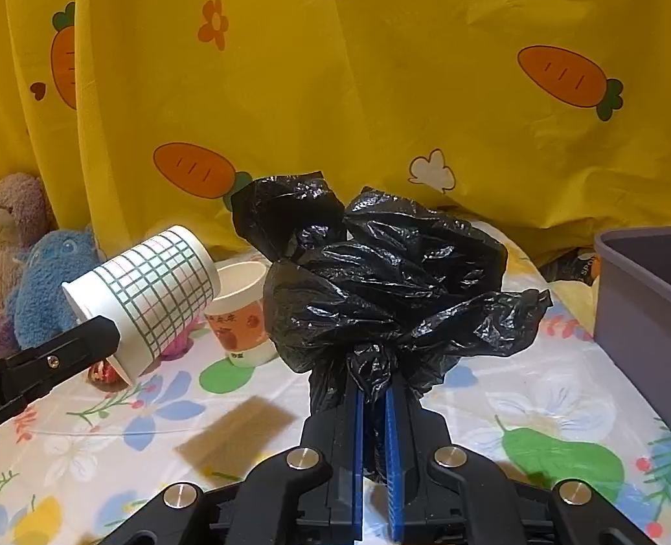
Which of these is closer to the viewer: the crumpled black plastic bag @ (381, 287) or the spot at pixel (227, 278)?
The crumpled black plastic bag @ (381, 287)
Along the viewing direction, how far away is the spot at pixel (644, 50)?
~14.7 inches
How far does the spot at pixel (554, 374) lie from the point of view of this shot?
~10.0 inches
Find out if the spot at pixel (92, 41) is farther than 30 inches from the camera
No
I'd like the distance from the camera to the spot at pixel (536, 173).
~19.9 inches
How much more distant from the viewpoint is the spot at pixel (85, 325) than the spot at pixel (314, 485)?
~3.2 inches
